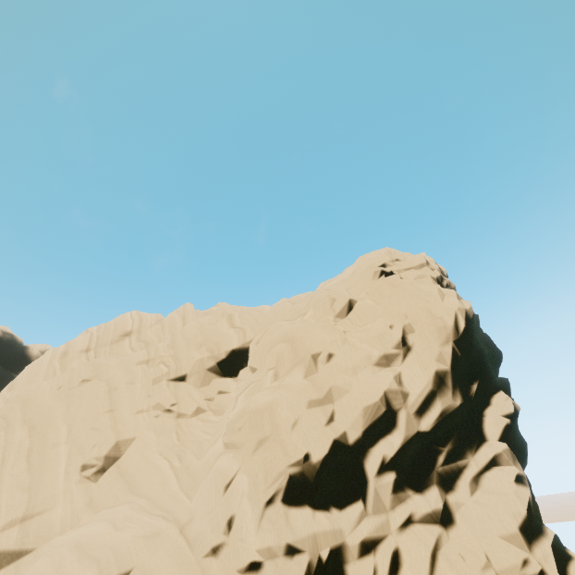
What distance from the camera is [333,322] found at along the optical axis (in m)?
14.2

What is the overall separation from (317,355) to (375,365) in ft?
7.86

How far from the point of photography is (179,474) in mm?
12541

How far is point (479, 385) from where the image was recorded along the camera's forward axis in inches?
485

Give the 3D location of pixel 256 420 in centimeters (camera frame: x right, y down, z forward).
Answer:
(-116, 504, 1102)

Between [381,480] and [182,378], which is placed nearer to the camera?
[381,480]

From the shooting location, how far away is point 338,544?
898 centimetres

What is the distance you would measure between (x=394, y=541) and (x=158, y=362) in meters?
16.0

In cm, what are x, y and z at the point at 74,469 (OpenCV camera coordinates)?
(-949, 816, 1296)

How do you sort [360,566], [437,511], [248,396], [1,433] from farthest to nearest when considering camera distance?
[1,433] > [248,396] > [437,511] > [360,566]

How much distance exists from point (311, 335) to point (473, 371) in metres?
7.01

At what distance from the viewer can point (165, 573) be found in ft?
26.2

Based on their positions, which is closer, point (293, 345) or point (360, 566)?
point (360, 566)

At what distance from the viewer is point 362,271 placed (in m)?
18.6

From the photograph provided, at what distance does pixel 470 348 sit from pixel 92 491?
17382mm

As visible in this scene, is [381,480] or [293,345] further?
[293,345]

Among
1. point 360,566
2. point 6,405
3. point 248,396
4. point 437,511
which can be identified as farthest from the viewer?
point 6,405

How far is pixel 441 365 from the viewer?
11.9m

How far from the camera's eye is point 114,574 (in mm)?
7949

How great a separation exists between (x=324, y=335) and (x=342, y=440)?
4417 mm

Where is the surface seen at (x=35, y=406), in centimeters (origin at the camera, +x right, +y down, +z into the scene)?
(-1437, 686, 1664)

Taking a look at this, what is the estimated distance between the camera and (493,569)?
8842 millimetres

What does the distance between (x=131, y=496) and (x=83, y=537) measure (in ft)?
8.43
